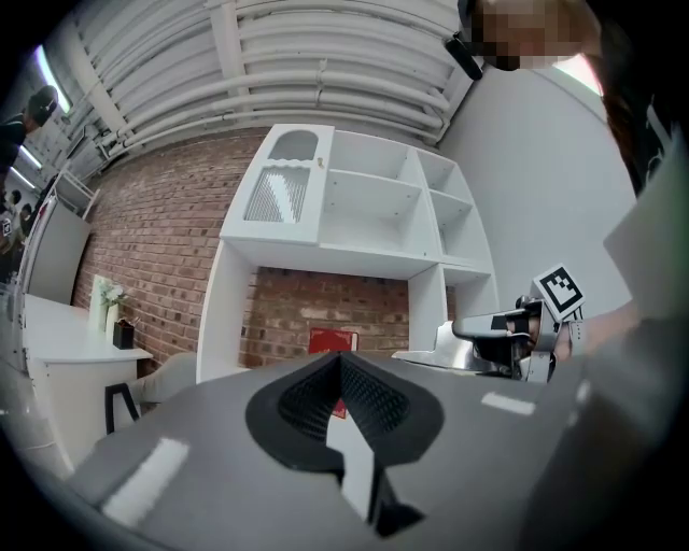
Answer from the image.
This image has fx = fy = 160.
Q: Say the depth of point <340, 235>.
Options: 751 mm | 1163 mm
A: 751 mm
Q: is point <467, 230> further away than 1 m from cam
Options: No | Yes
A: No
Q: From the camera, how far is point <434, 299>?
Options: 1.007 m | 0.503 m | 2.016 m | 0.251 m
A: 0.503 m
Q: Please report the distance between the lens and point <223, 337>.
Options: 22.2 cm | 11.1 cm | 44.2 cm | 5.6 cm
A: 44.2 cm
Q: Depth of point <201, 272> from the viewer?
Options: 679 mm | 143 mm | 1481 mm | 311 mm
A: 679 mm
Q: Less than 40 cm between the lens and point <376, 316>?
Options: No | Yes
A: No
